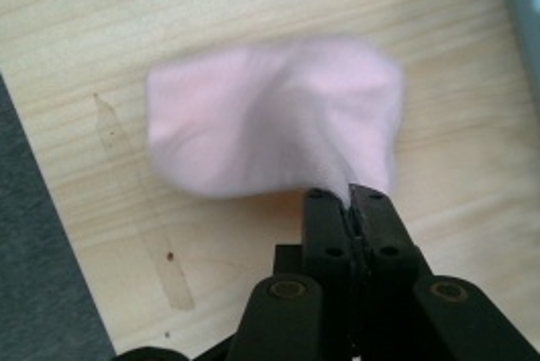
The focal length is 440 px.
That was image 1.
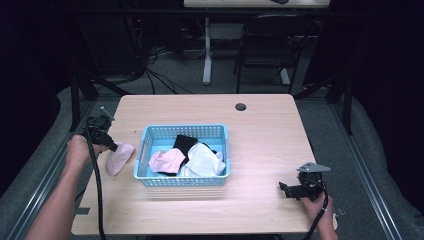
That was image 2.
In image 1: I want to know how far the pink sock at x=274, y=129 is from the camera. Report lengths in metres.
0.152
